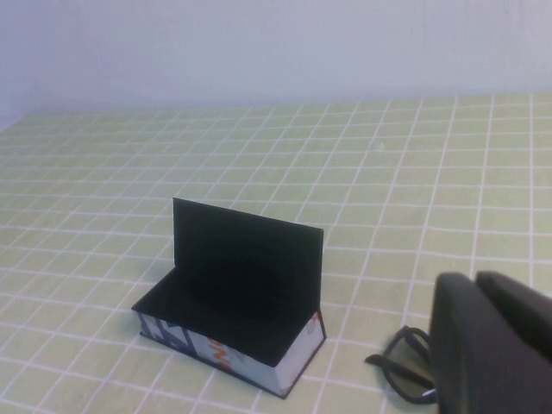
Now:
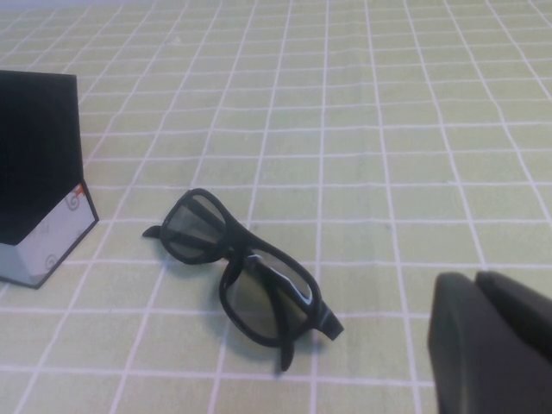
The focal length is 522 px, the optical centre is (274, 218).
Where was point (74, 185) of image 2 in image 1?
[313, 314]
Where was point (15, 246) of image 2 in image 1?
[273, 367]
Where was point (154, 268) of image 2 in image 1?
[377, 397]
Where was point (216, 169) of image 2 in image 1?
[426, 296]
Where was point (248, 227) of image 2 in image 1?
hidden
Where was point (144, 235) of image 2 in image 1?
[366, 361]
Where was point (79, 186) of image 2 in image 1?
[316, 313]
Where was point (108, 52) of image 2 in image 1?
[320, 157]
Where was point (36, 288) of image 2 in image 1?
[283, 398]
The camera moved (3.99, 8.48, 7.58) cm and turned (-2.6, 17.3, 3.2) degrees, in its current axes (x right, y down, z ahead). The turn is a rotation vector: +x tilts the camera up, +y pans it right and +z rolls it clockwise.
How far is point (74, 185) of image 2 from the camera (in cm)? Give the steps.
In image 1: (313, 314)
Lens distortion: small
Corrected for the turn = (313, 314) rotated by (2.6, -17.3, -3.2) degrees = (158, 293)
Parallax in y = 293 − 185 = 108 px
Pixels from centre = 293 − 218 = 75 px
Depth = (focal length × move down − pixels from centre × move ahead) ÷ parallax = (522 × 8.48 − 75 × 7.58) ÷ 108 = (4426.56 − 568.5) ÷ 108 = 3858.06 ÷ 108 = 35.7 cm
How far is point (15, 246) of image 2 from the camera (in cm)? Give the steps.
In image 1: (273, 367)
Lens distortion: small
Corrected for the turn = (273, 367) rotated by (2.6, -17.3, -3.2) degrees = (120, 352)
Parallax in y = 352 − 246 = 106 px
Pixels from centre = 352 − 218 = 134 px
Depth = (focal length × move down − pixels from centre × move ahead) ÷ parallax = (522 × 8.48 − 134 × 7.58) ÷ 106 = (4426.56 − 1015.72) ÷ 106 = 3410.84 ÷ 106 = 32.2 cm
